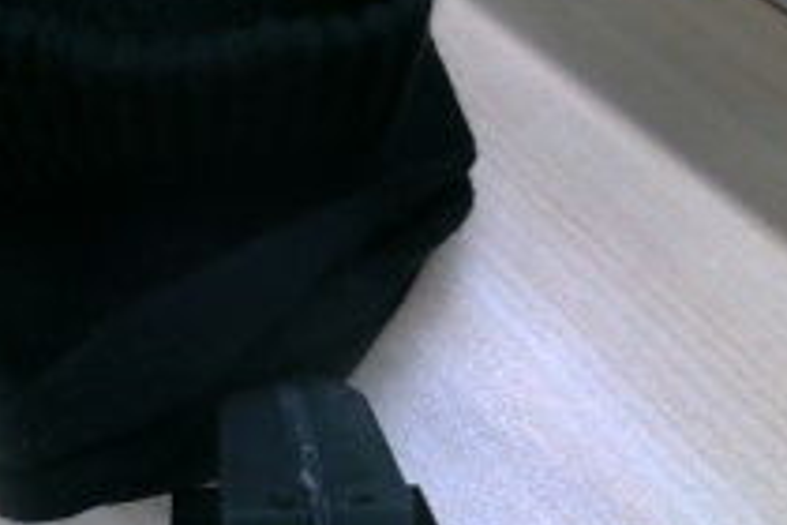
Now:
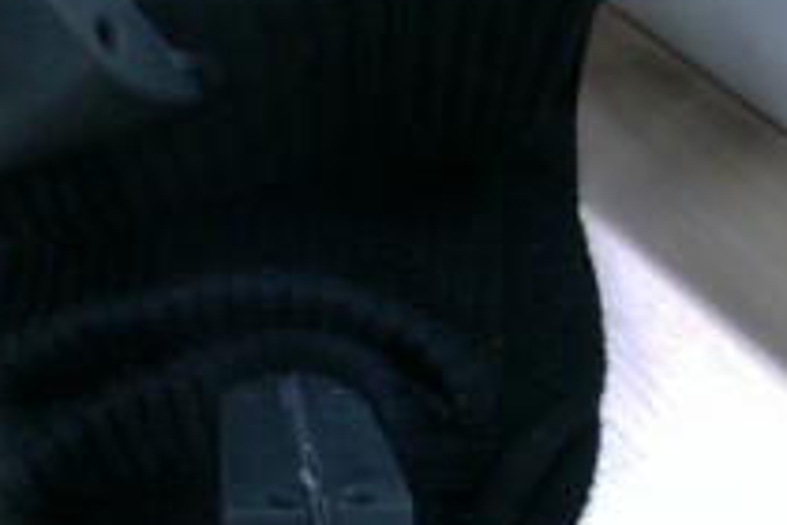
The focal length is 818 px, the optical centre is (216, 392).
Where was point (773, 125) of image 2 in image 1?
out of view
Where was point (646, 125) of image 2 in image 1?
out of view
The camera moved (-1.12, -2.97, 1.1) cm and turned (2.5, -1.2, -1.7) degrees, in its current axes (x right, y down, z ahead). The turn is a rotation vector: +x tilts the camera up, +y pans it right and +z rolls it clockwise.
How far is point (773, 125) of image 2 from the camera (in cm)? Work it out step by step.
In image 1: out of view, so can't triangulate
Depth by eye ≈ 12.2 cm
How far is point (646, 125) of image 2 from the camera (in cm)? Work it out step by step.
In image 1: out of view, so can't triangulate
Depth by eye ≈ 12.6 cm
